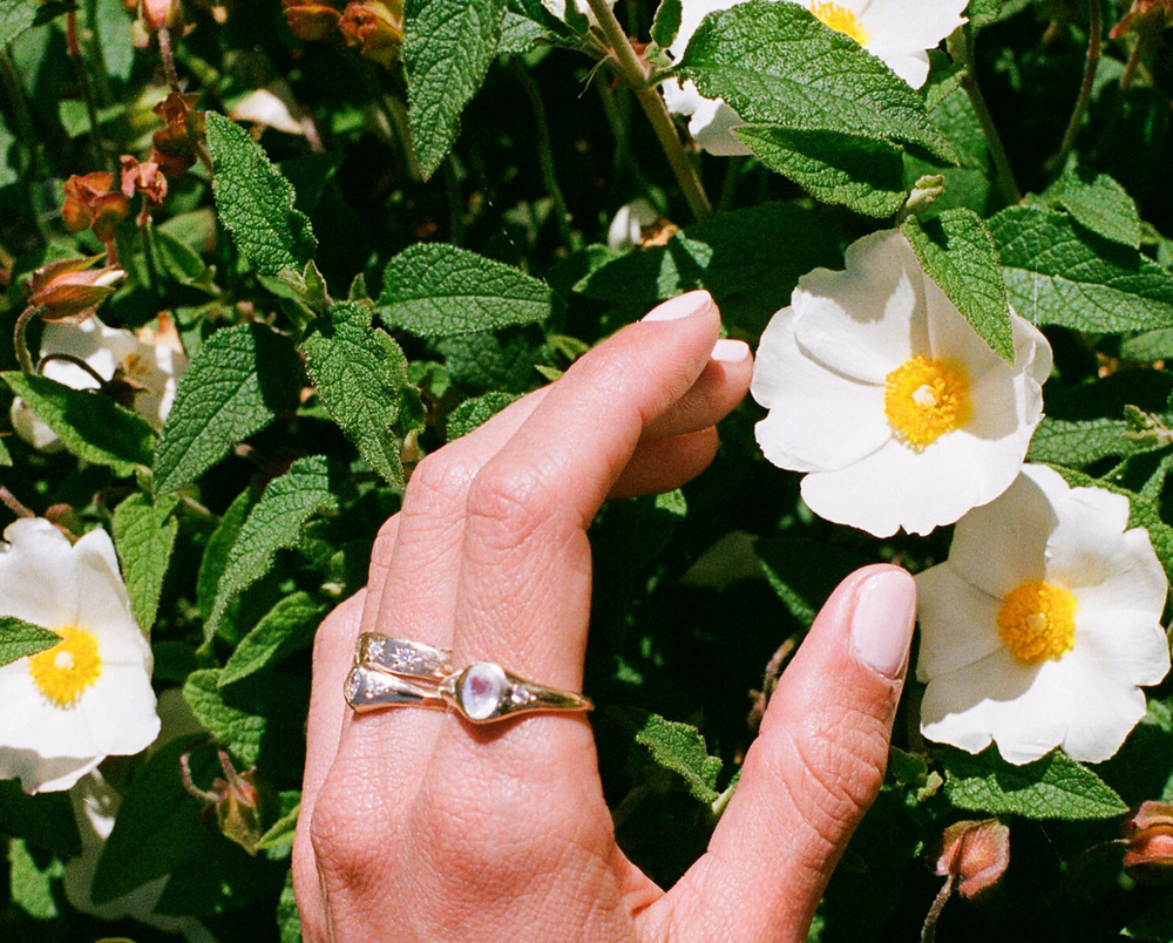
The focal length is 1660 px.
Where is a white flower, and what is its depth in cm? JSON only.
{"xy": [893, 395], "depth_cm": 26.3}
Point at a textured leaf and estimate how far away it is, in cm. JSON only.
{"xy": [723, 263], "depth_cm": 26.5}
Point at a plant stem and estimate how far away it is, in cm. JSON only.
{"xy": [544, 154], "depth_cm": 29.5}
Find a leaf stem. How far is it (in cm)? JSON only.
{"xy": [984, 115], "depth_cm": 27.3}
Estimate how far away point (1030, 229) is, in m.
0.259
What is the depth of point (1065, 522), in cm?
25.1
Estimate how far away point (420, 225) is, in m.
0.325
